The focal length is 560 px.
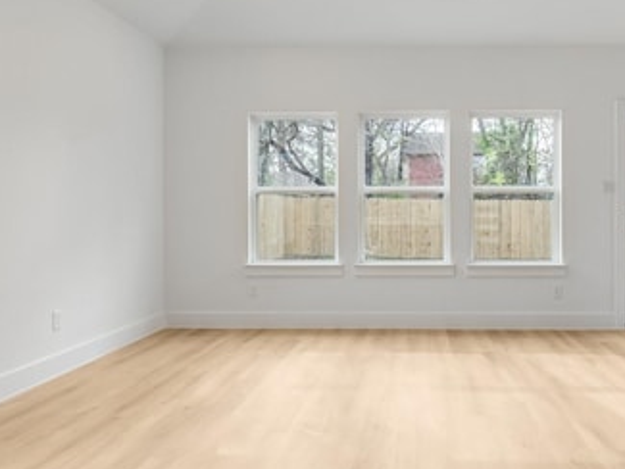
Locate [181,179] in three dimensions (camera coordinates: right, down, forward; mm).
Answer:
(-1144, -509, 5348)

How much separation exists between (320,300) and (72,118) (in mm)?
2460

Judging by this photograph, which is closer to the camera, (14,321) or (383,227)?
(14,321)

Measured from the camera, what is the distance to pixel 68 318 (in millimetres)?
4053

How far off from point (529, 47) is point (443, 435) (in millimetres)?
3659

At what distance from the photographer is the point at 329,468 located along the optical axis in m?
2.35

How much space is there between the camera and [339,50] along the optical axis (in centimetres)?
506

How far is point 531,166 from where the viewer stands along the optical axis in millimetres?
4908

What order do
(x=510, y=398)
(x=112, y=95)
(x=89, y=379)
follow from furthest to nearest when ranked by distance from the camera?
(x=112, y=95)
(x=89, y=379)
(x=510, y=398)

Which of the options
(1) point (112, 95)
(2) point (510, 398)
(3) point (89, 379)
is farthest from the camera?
(1) point (112, 95)

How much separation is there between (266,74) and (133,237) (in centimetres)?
183

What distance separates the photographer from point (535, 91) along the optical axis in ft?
15.7

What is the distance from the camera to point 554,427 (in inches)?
103

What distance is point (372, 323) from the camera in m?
5.07

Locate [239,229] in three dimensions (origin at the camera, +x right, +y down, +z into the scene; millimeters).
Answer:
(-621, -51, 5273)

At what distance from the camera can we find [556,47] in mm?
4710

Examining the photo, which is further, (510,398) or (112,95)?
(112,95)

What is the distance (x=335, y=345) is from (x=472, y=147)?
2141 millimetres

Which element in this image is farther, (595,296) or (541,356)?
(595,296)

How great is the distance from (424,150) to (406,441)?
3116 mm

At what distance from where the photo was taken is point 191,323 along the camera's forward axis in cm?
536

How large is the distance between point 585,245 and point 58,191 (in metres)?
4.17

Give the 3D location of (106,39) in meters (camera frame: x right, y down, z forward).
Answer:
(-1.49, -1.47, 4.42)
